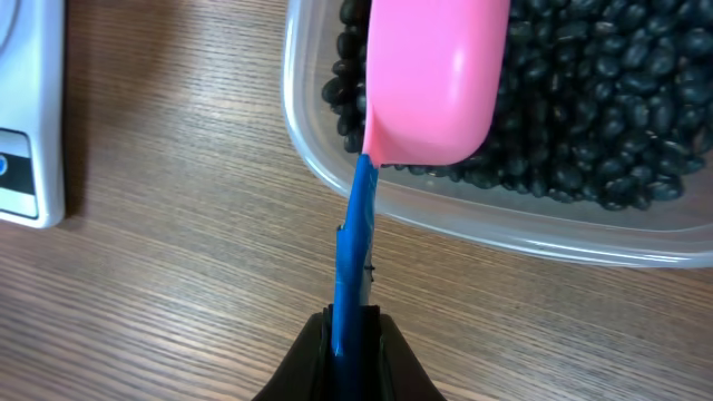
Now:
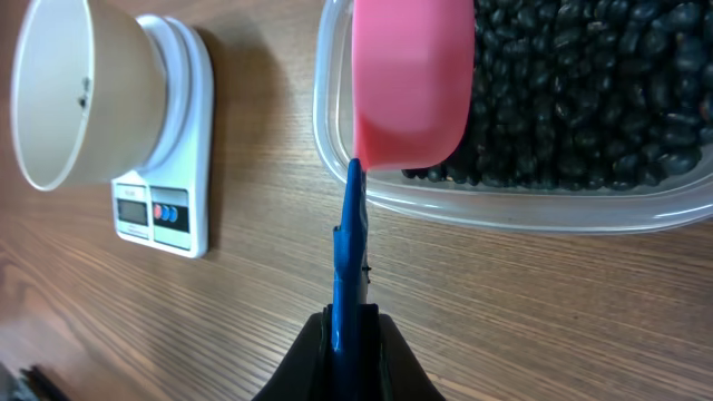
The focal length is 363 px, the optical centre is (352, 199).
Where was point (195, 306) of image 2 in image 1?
[46, 288]
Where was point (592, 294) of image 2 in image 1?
[535, 287]
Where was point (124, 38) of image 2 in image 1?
out of view
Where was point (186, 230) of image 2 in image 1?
[29, 190]
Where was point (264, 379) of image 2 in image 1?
[158, 372]
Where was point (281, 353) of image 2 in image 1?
[184, 344]
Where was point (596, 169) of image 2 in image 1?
[590, 185]
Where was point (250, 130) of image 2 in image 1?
[133, 58]
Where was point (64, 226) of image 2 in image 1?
out of view
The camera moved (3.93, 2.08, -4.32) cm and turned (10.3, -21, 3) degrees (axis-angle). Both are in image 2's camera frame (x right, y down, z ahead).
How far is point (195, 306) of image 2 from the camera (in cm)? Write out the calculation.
Same point in image 1: (46, 288)
Lens distortion: small
Without the rotation = (46, 288) rotated by (-10.3, 21, -3) degrees = (221, 347)
Shift in y = 347 − 306 = 41 px
Pixels from centre = 347 − 199 = 148 px
Depth = (focal length × move down − pixels from centre × move ahead) / shift = (363 × 2.08 − 148 × (-4.32)) / 41 = (755.04 − (-639.36)) / 41 = 1394.4 / 41 = 34.0 cm
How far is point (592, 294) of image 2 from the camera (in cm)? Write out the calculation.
Same point in image 1: (535, 287)
Lens distortion: small
Without the rotation = (535, 287) rotated by (-10.3, 21, -3) degrees = (788, 388)
Shift in x = 788 − 592 = 196 px
Pixels from centre = 788 − 352 = 436 px
Depth = (focal length × move right − pixels from centre × move ahead) / shift = (363 × 3.93 − 436 × (-4.32)) / 196 = (1426.59 − (-1883.52)) / 196 = 3310.11 / 196 = 16.9 cm
